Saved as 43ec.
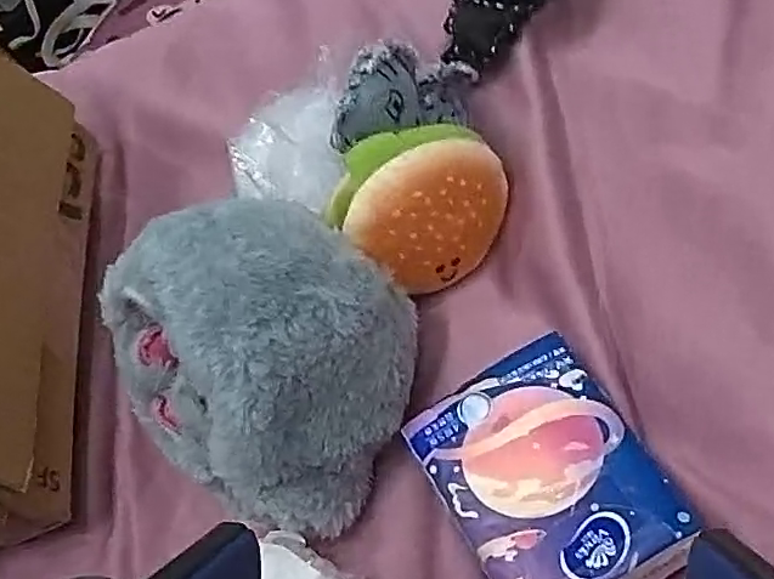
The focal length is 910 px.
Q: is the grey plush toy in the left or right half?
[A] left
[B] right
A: A
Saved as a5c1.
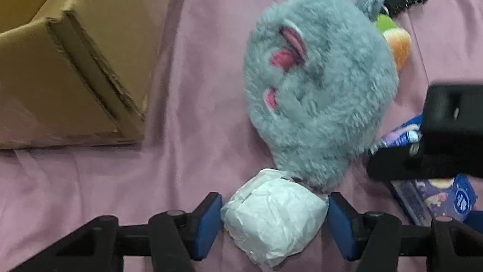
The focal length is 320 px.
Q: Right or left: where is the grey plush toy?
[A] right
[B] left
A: A
